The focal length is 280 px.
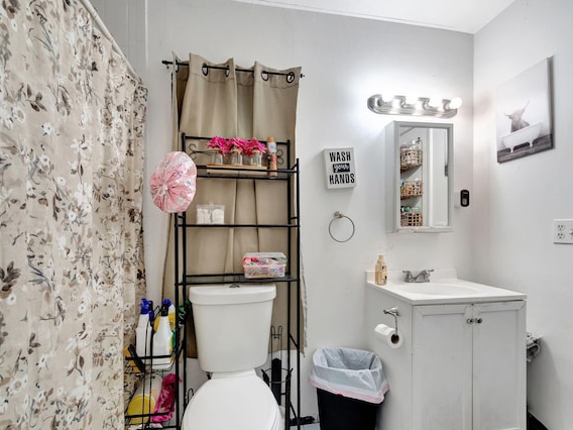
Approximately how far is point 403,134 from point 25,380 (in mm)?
1965

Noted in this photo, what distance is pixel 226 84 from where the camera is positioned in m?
1.65

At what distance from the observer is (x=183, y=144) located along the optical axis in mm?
1566

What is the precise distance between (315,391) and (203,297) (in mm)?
964

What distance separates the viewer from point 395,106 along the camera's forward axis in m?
1.87

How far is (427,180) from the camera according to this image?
185 cm

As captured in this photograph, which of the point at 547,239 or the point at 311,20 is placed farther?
the point at 311,20

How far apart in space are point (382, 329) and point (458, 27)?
2.06 m

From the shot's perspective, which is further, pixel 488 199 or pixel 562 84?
pixel 488 199

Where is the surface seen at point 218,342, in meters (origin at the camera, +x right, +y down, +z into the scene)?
(-0.34, 0.63, 1.41)

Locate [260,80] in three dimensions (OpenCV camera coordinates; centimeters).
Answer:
(-15, -79, 167)

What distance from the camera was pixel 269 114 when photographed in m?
1.71

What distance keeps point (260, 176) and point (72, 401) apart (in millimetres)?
1213

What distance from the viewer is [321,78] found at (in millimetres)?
1799

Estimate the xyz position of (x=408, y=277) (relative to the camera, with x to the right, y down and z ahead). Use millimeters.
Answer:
(788, 402, 1837)

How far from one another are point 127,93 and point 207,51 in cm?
59

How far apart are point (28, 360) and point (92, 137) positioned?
667mm

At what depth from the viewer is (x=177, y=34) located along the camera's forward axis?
5.42 feet

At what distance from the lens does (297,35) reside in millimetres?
1770

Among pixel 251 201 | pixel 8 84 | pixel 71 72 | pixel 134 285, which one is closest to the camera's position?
pixel 8 84

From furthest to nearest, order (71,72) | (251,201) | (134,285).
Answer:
(251,201) > (134,285) > (71,72)

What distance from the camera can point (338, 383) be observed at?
1.50 meters

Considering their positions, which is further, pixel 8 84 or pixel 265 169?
pixel 265 169
